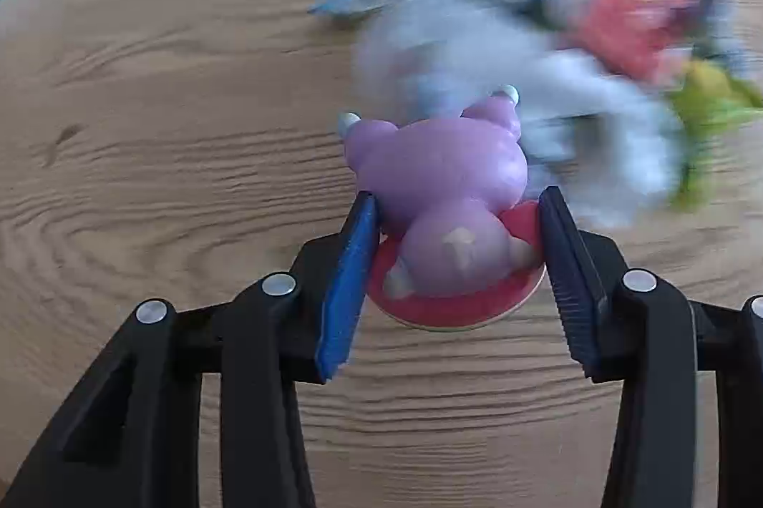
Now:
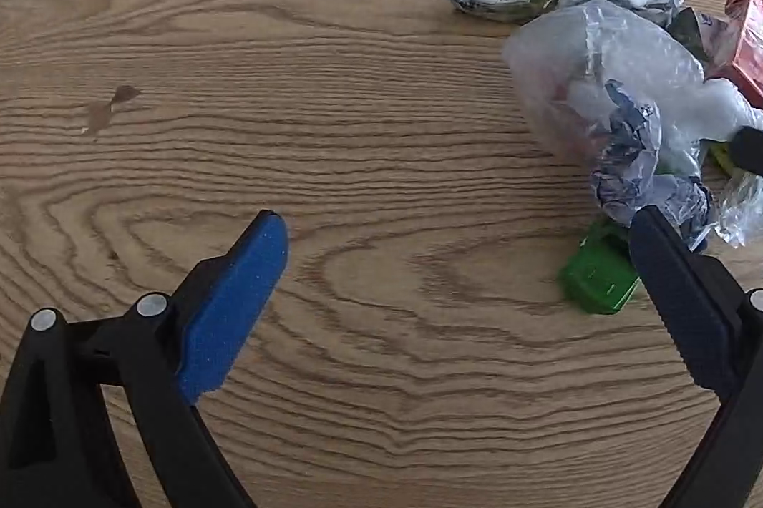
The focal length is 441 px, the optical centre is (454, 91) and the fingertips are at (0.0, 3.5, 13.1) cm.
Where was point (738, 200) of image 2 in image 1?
[605, 177]
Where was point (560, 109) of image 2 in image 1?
[392, 102]
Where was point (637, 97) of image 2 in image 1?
[457, 82]
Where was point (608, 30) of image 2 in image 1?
[426, 19]
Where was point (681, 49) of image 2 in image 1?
[518, 25]
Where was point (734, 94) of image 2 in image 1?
[575, 65]
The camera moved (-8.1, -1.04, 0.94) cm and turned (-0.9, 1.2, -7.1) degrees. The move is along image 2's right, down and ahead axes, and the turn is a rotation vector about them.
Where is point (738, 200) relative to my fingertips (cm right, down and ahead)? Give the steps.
Match in image 1: (605, 177)
Lens distortion: too large to triangulate
Estimated depth ~ 17.2 cm
Right of the camera ~ 13.4 cm
Down from the camera ~ 5.2 cm
From the fingertips = (right, down, depth) - fingertips = (13.4, 5.2, 17.2) - (0.0, 3.5, 13.1) = (13.4, 1.7, 4.1) cm
Is that point where the fingertips would close? no
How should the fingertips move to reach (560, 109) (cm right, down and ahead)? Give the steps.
Match in image 1: (392, 102)
Lens distortion: small
With the camera's turn undone = (392, 102) rotated by (0.9, -1.2, 7.1) degrees = (382, 87)
Parallax in x = 382 - 560 = -178 px
Pixels from centre = 382 - 454 = -72 px
Depth = (focal length * move right - pixels from centre * move ahead) / parallax = (441 * (-8.1) - (-72) * 0.94) / (-178) = (-3572.1 - (-67.68)) / (-178) = -3504.42 / (-178) = 19.7 cm
Right of the camera = (x - centre x) * depth / focal length = (560 - 454) * 19.7 / 441 = 4.7 cm
Down from the camera = (y - centre y) * depth / focal length = (109 - 91) * 19.7 / 441 = 0.8 cm
From the fingertips = (right, down, depth) - fingertips = (4.7, 0.8, 19.7) - (0.0, 3.5, 13.1) = (4.7, -2.7, 6.6) cm
Is that point where the fingertips would close? no
